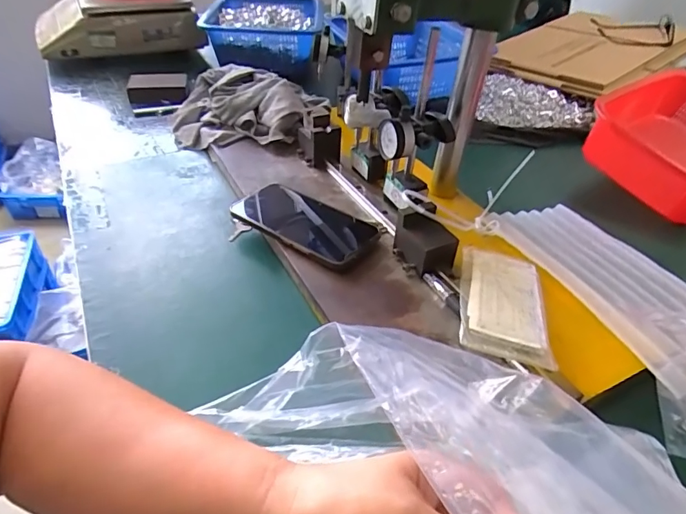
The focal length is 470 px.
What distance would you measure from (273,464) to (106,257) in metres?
0.349

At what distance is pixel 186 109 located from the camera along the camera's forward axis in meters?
0.753

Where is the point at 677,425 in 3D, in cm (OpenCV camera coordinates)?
(24.1, 12.1, 33.3)

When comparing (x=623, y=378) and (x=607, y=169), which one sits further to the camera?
(x=607, y=169)

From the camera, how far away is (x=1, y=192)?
1.893m

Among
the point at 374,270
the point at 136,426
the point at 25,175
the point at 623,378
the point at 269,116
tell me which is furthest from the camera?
the point at 25,175

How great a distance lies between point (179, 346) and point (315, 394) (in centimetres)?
15.9

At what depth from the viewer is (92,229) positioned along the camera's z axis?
0.539 meters

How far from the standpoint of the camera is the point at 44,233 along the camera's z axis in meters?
1.724

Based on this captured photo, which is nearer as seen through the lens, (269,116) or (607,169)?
(607,169)

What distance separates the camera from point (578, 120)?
2.596ft

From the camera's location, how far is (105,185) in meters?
0.621

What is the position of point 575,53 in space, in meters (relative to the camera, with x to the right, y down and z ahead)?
(0.447, -0.391, 0.897)

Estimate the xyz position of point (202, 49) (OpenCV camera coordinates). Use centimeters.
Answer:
(-30.4, -44.7, 101.3)

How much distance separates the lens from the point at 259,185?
584 mm

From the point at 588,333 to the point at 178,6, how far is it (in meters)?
0.990

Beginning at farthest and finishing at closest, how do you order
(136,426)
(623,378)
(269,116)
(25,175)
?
(25,175) > (269,116) > (623,378) > (136,426)

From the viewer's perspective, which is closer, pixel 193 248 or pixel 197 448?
pixel 197 448

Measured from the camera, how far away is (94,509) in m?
0.260

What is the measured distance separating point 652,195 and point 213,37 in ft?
2.616

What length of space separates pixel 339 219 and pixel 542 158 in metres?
0.350

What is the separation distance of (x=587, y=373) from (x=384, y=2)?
0.342 meters

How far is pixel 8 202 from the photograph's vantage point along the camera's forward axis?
189.1 cm
